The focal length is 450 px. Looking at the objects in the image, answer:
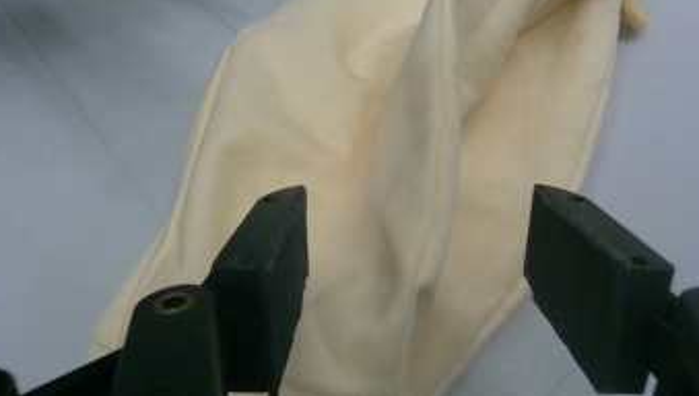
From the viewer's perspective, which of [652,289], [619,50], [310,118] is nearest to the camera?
[652,289]

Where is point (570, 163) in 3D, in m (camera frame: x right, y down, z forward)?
(0.090, -0.014, 0.177)

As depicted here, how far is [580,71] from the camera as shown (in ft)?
0.650

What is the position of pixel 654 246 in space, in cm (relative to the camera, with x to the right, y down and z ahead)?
(11.8, 1.9, 16.5)

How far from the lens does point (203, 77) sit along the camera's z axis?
246mm

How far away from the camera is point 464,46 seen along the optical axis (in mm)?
175

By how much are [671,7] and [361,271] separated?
8.97 inches

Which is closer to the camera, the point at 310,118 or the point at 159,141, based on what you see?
the point at 310,118

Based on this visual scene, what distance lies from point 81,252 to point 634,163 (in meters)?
0.239

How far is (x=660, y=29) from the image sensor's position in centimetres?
22.3

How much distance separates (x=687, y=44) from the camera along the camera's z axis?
21.6 centimetres

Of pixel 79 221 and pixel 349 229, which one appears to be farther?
pixel 79 221

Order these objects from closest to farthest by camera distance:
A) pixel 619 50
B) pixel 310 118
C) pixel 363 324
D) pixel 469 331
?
pixel 363 324, pixel 469 331, pixel 310 118, pixel 619 50

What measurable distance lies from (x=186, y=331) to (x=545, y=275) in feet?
0.226

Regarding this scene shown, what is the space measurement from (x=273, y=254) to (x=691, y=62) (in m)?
0.238

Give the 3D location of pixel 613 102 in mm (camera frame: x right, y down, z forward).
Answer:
(125, -45, 203)

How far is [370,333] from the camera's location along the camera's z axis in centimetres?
12.9

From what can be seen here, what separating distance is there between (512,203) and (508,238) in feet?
0.050

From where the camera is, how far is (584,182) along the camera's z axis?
183 mm

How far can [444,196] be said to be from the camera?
129 millimetres

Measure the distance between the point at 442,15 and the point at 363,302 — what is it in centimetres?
10.4

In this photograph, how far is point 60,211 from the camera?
21.0cm

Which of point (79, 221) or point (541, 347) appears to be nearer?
point (541, 347)
